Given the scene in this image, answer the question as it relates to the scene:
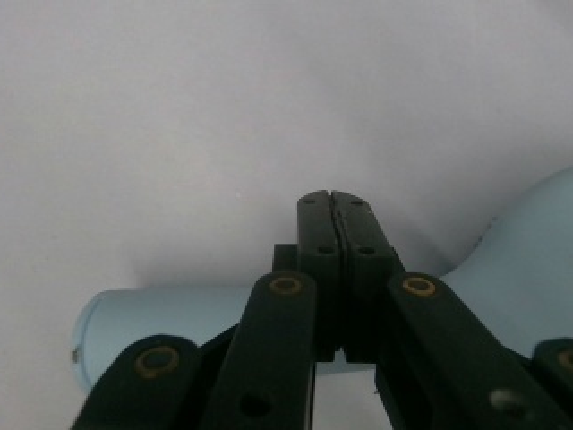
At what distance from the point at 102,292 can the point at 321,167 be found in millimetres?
86

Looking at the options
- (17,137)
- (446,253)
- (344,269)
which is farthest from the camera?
(17,137)

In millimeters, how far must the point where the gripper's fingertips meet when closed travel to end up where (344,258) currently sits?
31

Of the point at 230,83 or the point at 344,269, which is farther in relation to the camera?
the point at 230,83

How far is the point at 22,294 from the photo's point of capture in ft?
0.455

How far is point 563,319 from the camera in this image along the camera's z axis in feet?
0.326

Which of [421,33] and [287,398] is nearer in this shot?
[287,398]

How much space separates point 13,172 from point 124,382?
0.409ft

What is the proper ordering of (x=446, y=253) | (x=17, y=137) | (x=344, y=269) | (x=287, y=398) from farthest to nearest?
(x=17, y=137) → (x=446, y=253) → (x=344, y=269) → (x=287, y=398)

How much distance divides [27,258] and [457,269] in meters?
0.145

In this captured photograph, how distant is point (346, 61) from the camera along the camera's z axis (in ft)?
0.435

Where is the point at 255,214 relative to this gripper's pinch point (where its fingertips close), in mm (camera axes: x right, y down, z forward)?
(-23, -7, 19)

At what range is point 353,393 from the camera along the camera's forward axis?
4.82 inches

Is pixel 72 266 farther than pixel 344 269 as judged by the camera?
Yes

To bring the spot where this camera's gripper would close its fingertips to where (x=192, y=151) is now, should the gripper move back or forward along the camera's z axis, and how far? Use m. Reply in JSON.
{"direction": "forward", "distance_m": 0.024}

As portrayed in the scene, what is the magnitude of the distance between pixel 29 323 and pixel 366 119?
0.446 ft

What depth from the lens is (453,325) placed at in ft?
0.203

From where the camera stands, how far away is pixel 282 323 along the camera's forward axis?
63 millimetres

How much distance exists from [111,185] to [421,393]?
0.392 feet

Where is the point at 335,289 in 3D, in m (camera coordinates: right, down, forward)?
(0.010, 0.015, 0.079)

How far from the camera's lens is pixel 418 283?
0.074m

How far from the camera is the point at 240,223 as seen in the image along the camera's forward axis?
0.132 m

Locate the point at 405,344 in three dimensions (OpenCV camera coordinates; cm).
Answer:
(2.0, 2.2, 6.4)

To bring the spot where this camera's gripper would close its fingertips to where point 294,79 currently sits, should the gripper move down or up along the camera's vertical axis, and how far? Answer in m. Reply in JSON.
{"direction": "up", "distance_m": 0.053}

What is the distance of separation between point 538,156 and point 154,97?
0.430 ft

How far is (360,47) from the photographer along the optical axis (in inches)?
5.22

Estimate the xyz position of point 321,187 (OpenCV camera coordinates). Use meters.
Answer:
(0.012, -0.009, 0.130)
